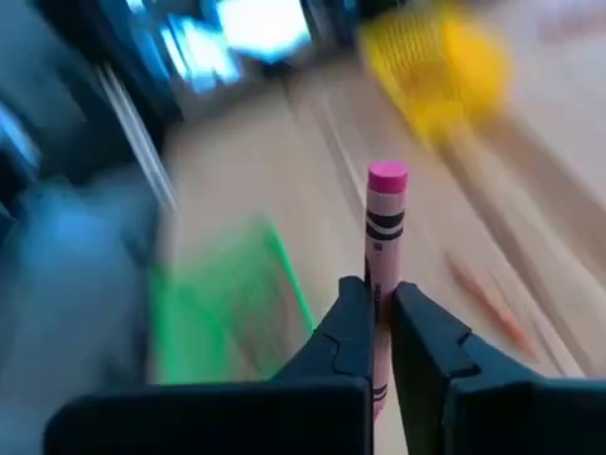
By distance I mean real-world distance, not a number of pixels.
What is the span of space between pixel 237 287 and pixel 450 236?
203mm

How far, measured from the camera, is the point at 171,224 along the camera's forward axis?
0.510 metres

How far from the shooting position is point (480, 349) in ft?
0.212

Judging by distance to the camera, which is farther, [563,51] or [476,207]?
[563,51]

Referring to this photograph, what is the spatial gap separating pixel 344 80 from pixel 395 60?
10.0 centimetres

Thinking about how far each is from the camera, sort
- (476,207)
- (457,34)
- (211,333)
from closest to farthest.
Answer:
(476,207) → (211,333) → (457,34)

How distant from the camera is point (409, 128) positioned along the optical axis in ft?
1.454

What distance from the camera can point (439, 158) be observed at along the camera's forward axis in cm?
39.7

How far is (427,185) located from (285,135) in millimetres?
218

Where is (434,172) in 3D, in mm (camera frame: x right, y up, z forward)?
(129, 54, 388)

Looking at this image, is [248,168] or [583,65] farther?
[248,168]

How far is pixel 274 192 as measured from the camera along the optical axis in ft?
1.539

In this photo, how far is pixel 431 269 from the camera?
1.068ft

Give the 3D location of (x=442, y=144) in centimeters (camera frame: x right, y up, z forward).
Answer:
(14.4, 8.5, 40.7)

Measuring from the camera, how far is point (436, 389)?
6.2 cm

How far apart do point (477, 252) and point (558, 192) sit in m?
0.087

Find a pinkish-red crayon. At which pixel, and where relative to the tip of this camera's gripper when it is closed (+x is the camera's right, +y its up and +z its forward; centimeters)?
(385, 215), offset (-0.6, 2.1, -2.1)

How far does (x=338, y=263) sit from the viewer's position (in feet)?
1.208
